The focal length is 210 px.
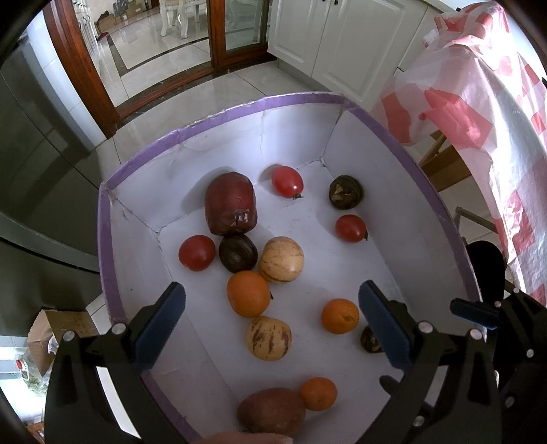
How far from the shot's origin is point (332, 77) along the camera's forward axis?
779 mm

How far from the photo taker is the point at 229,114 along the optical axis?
14.8 centimetres

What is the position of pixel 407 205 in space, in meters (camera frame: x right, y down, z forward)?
(0.127, -0.018, 0.170)

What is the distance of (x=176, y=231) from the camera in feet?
0.712

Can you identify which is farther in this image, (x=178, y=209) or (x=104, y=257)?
(x=178, y=209)

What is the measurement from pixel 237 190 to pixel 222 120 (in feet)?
0.210

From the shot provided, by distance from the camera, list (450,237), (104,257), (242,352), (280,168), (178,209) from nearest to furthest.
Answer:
(104,257)
(450,237)
(242,352)
(178,209)
(280,168)

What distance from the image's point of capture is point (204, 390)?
127 mm

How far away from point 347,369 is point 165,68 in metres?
1.715

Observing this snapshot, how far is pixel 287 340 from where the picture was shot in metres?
0.156

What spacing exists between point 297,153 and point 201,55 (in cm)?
151.1

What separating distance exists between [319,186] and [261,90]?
3.208 feet

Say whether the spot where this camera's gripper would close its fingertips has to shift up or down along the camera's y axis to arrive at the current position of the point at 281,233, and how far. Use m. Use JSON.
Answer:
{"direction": "up", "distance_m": 0.025}

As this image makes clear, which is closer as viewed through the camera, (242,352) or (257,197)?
(242,352)

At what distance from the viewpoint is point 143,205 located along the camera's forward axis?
165 mm

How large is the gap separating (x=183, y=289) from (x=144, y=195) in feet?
0.346

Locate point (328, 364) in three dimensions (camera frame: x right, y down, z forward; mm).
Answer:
(59, 149, 182)

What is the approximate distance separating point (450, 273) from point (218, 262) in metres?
0.232

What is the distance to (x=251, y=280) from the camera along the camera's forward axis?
177 mm

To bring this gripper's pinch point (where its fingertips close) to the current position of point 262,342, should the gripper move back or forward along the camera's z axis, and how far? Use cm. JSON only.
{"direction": "forward", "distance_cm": 2.1}

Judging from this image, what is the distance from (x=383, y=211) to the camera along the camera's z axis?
20.3 centimetres

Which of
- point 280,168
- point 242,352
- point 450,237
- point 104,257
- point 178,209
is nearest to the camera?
point 104,257

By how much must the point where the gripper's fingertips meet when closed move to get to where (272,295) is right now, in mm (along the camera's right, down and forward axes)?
(0, 34, 67)

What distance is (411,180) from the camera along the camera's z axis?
6.08 inches

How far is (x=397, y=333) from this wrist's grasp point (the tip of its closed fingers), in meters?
0.084

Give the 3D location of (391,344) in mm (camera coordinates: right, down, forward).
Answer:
(48, 49, 65)

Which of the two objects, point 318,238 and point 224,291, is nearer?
point 224,291
